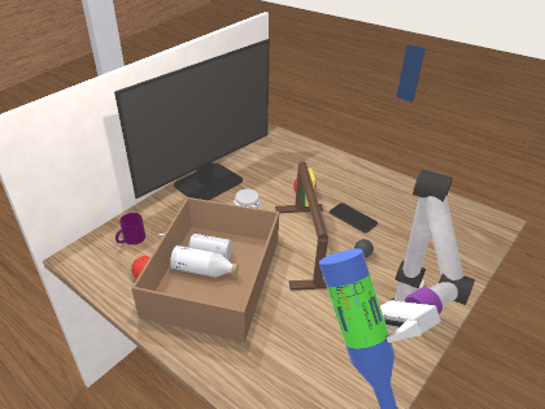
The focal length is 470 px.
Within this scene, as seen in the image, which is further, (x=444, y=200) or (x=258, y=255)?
(x=258, y=255)

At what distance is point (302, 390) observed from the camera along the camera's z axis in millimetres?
1107

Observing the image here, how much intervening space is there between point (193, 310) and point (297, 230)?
510 millimetres

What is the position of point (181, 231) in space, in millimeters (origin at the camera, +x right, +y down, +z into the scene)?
(-287, 85, 1464)

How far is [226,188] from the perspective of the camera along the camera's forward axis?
171.7cm

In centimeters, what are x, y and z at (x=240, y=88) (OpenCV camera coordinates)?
(-11.2, -40.1, 165.3)

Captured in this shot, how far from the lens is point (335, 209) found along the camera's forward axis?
1.64 m

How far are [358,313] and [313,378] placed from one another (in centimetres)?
42.3

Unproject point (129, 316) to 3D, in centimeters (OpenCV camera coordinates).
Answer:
(-39.1, 30.5, 125.7)

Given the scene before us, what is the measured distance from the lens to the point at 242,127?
5.735 ft

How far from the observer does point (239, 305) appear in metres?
1.30

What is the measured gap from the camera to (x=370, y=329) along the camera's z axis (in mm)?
788

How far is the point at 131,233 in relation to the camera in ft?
4.76

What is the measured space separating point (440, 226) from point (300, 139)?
116.2 cm

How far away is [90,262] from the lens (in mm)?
1412

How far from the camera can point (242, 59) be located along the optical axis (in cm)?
159.5

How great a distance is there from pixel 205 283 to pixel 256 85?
0.75m

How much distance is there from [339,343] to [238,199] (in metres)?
0.55

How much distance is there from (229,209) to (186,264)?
9.03 inches
